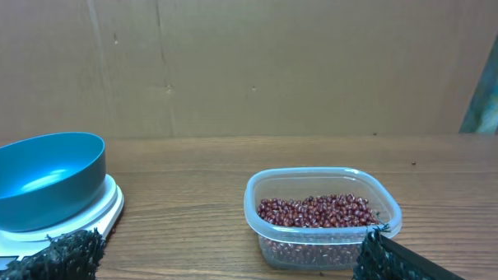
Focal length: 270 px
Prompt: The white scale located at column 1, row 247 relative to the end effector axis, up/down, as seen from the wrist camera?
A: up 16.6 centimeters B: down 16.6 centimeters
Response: B

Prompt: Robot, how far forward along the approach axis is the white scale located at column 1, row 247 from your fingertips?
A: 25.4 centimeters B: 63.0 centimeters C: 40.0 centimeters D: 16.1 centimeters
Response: D

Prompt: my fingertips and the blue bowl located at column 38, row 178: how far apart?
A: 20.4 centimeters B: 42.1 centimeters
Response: B

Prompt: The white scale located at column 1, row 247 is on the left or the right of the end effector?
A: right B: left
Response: B

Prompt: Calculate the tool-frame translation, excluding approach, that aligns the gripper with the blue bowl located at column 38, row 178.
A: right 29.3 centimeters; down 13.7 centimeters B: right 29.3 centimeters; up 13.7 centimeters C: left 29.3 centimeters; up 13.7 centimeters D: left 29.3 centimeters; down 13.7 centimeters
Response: D

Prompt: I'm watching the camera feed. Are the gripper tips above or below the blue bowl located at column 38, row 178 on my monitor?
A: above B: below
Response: B

